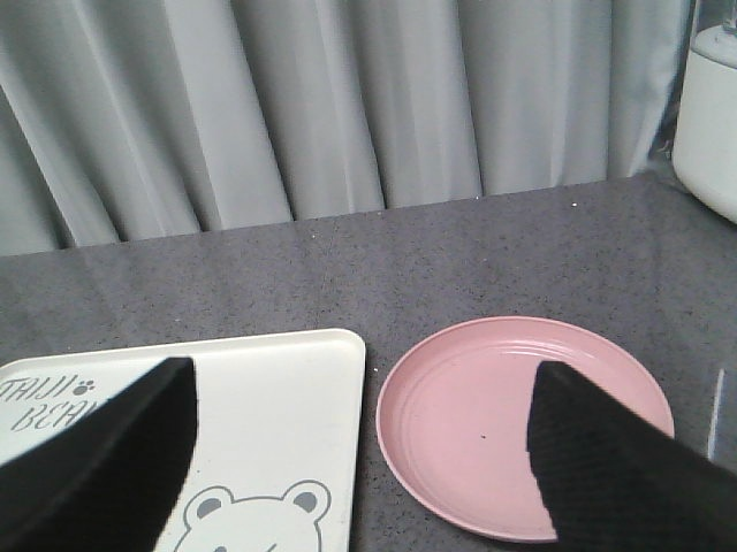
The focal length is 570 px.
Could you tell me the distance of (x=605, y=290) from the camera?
54.5 cm

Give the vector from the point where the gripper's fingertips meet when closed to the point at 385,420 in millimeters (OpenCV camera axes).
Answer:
(13, 90, 303)

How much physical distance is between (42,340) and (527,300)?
52.0 cm

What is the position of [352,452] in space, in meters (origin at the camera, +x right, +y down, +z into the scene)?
(-0.010, 0.141, 0.414)

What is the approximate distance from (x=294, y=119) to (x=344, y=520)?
0.497 m

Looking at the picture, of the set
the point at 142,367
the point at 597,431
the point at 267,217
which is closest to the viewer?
the point at 597,431

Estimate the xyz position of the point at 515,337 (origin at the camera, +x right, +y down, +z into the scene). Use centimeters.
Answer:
(12.5, 6.7, 48.2)

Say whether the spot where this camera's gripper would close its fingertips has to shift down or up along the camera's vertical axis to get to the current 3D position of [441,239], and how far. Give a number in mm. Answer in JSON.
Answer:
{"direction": "up", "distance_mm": 53}

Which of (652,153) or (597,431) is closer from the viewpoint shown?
(597,431)

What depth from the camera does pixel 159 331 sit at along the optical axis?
60.8 cm

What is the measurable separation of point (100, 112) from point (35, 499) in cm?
75.4

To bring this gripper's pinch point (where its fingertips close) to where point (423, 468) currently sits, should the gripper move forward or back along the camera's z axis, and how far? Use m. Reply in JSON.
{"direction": "forward", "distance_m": 0.277}

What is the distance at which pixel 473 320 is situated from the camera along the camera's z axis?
0.492 meters

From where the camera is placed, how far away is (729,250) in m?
0.567

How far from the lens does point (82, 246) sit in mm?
823

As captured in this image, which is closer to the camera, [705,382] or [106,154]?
[705,382]

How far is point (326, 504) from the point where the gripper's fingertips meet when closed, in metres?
0.308

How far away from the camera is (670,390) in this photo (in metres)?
0.432

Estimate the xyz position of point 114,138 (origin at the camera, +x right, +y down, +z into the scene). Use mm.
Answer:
(-328, -157, 745)

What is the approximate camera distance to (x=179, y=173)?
0.761 m

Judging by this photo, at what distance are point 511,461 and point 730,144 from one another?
1.256 ft

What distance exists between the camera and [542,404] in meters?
0.112

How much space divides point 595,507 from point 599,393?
1.9 centimetres

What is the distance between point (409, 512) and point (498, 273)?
287 mm

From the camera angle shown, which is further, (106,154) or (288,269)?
(106,154)

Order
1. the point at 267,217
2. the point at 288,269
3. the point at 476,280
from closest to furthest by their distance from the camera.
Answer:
the point at 476,280
the point at 288,269
the point at 267,217

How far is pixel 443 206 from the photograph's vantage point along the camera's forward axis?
750mm
